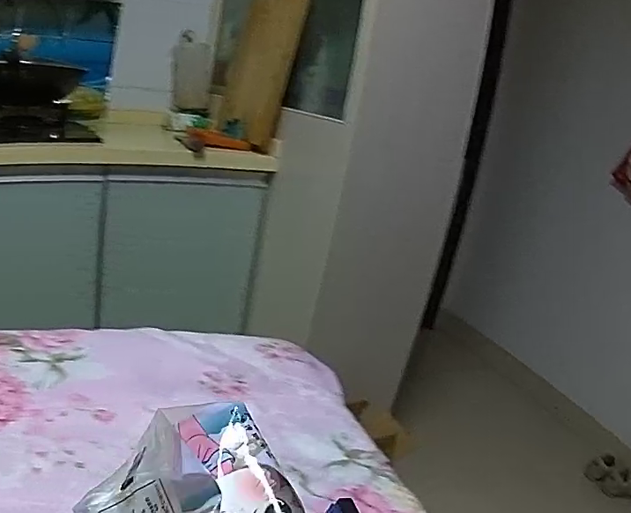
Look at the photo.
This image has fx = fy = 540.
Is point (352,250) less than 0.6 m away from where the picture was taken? No.
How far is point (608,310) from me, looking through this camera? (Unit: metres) ~1.94 m.
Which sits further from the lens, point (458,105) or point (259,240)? Point (259,240).
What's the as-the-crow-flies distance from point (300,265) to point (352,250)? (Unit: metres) ~0.12 m.
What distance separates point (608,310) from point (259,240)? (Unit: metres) ~1.46 m.
